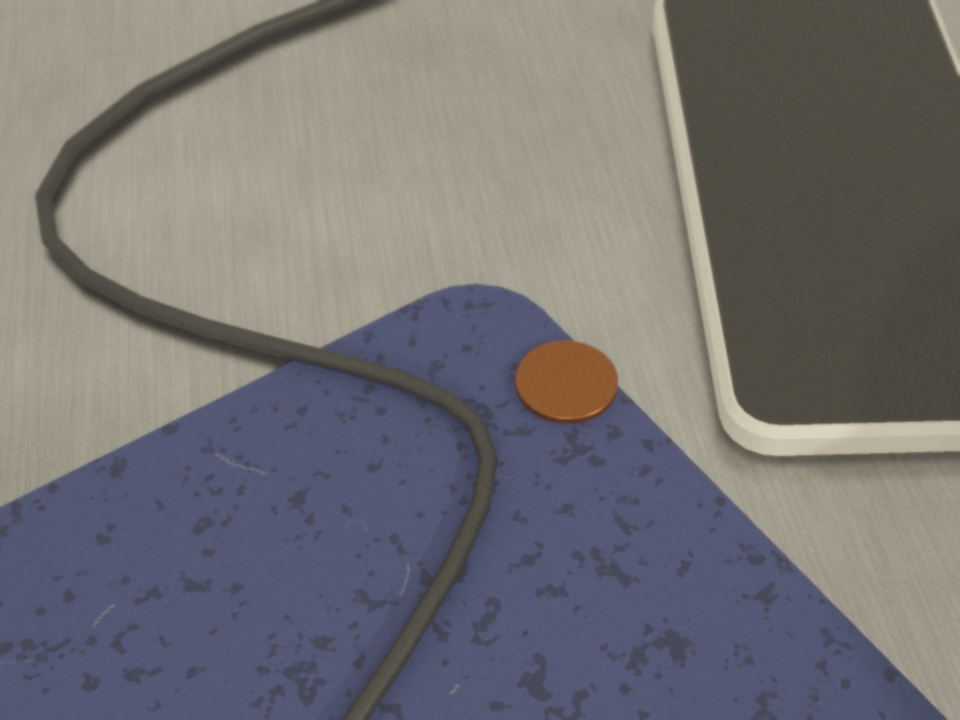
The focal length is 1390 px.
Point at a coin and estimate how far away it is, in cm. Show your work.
Location: (566, 382)
Endpoints: (515, 382), (617, 382)
Size in the image = 617 − 515 = 102 px
True size ≈ 2.0 cm
Depth = focal length × true size / size in the image = 1390 × 2.0 / 102 = 27.3 cm
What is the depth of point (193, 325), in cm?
28.1
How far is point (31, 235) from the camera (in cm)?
30.4
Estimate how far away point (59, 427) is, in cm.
26.8
